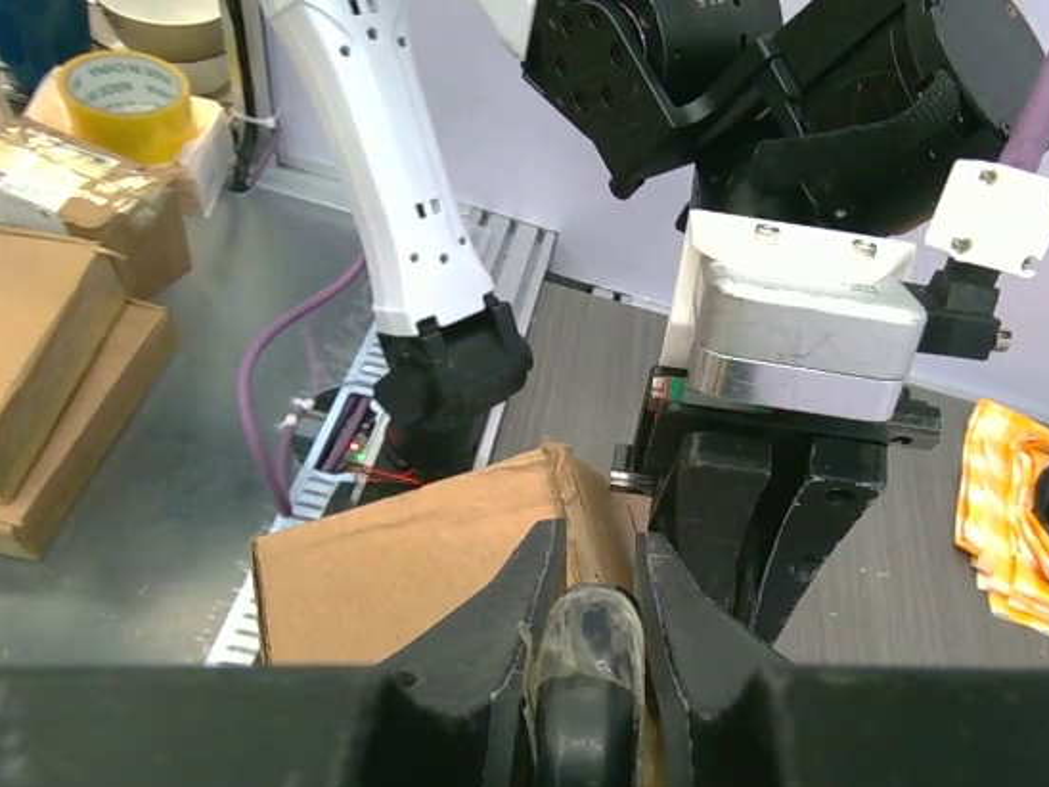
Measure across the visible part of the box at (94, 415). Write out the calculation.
True size ≈ 19.9 cm
Opposite edges: (6, 555), (162, 309)
Apparent size = √((162 − 6)² + (555 − 309)²) = 291 px
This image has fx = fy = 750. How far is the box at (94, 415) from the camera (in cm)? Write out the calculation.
Distance from the camera = focal length × true size ÷ apparent size = 750 × 19.9 ÷ 291 = 51.3 cm
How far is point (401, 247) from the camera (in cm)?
42.5
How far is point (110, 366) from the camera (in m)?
0.51
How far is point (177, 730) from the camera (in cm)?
3.2
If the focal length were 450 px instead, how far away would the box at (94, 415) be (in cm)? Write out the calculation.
Distance from the camera = focal length × true size ÷ apparent size = 450 × 19.9 ÷ 291 = 30.8 cm
